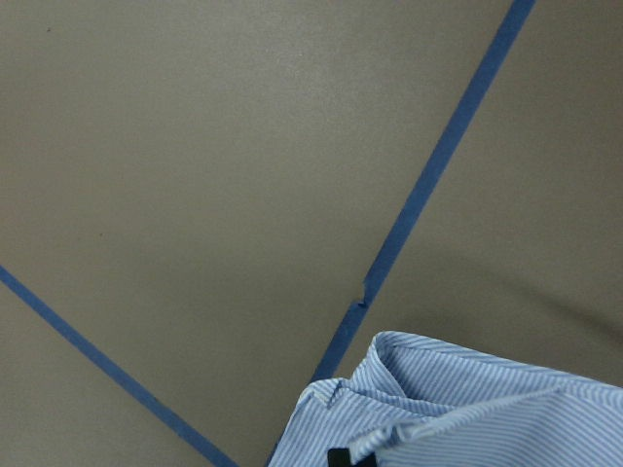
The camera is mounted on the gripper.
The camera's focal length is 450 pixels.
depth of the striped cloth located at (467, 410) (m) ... 0.19
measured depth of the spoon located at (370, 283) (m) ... Not in view.
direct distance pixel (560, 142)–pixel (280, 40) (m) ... 0.17
